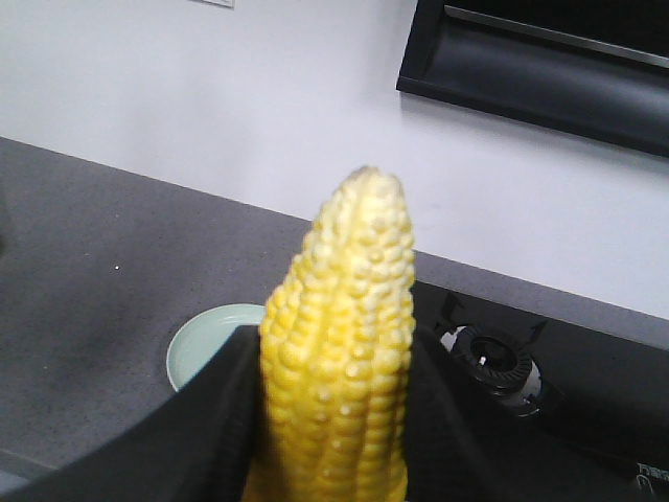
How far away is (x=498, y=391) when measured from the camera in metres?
0.688

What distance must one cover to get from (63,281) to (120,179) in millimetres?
315

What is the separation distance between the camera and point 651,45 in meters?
0.731

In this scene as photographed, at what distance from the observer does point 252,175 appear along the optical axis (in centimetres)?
99.7

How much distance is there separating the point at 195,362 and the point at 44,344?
0.631ft

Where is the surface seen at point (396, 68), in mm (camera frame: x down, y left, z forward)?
(-271, -101, 845)

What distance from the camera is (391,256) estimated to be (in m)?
0.109

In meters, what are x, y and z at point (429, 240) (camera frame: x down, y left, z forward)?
(0.011, -0.180, 0.990)

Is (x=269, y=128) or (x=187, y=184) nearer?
(x=269, y=128)

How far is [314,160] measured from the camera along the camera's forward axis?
956mm

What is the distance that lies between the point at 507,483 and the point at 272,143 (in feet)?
3.029

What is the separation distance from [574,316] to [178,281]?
68.1 centimetres

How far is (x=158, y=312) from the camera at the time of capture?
74.6 centimetres

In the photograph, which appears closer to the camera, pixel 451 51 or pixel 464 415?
pixel 464 415

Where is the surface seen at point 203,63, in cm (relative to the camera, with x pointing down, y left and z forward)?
(-29.9, 23.0, 90.7)

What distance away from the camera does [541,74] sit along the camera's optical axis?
776 mm

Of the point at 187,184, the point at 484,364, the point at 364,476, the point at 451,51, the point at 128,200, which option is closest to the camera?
the point at 364,476

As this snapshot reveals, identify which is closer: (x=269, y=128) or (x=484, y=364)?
(x=484, y=364)

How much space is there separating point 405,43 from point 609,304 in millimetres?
610

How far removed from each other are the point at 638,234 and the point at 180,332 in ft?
2.526

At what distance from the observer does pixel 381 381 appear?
0.344 ft

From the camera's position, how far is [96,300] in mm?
742

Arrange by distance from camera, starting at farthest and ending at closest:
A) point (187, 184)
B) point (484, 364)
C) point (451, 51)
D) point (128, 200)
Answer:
point (187, 184)
point (128, 200)
point (451, 51)
point (484, 364)
